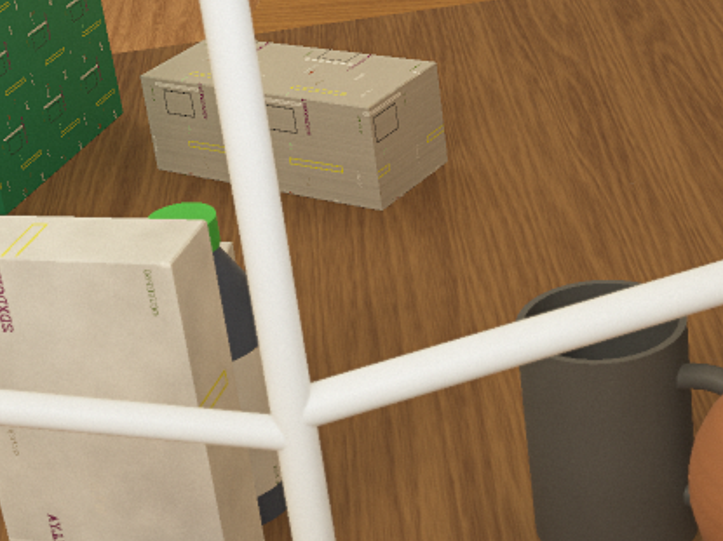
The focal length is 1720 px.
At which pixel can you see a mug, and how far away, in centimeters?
(614, 439), 66.6 centimeters

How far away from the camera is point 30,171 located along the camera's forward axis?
109.5cm

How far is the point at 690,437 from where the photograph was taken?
2.259ft

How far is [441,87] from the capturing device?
3.839 feet

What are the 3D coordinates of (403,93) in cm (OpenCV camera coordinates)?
(2.4, -10.4, 100.6)

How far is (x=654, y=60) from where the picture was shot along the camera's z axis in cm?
116.5

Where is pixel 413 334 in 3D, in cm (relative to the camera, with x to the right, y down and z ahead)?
(2.6, 3.2, 87.8)

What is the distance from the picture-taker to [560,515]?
2.278 ft

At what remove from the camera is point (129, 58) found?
1306 mm

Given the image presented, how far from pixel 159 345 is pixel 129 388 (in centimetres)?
2.5

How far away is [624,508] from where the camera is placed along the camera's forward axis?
0.680 meters

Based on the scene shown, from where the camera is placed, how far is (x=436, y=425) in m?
0.802
